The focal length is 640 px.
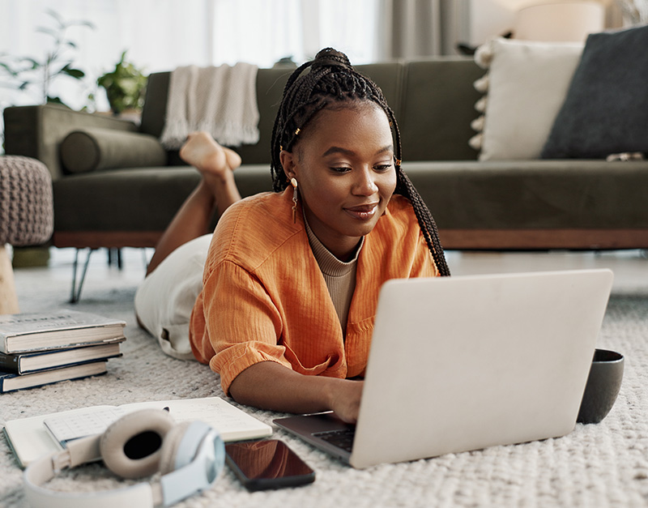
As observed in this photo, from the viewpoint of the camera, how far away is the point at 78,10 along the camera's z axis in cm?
411

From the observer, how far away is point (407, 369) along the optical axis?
63cm

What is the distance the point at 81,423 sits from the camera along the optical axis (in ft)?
2.51

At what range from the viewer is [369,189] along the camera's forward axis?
909 mm

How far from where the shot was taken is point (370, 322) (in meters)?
1.05

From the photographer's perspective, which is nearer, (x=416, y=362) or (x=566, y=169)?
(x=416, y=362)

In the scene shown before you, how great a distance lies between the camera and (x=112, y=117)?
8.58ft

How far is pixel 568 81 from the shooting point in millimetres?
2281

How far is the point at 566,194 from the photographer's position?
177 cm

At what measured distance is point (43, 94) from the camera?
343cm

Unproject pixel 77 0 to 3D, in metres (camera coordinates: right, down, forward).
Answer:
(-1.58, -1.62, 4.08)

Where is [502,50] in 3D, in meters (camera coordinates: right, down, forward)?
(0.67, -0.76, 2.40)

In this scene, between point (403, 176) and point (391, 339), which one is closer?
point (391, 339)

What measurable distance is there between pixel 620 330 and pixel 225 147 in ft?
5.43

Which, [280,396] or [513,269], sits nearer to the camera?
[280,396]

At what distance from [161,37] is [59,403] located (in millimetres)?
3593

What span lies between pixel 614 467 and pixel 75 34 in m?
4.22

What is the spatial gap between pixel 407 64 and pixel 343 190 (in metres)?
1.83

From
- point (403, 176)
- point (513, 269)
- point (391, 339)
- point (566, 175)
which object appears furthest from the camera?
point (513, 269)

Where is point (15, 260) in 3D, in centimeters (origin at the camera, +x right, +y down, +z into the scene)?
(-159, 3, 330)

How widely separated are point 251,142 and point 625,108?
53.5 inches

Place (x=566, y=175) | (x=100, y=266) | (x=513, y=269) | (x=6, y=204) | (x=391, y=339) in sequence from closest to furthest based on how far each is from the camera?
1. (x=391, y=339)
2. (x=6, y=204)
3. (x=566, y=175)
4. (x=513, y=269)
5. (x=100, y=266)

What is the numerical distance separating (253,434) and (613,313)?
4.57 ft
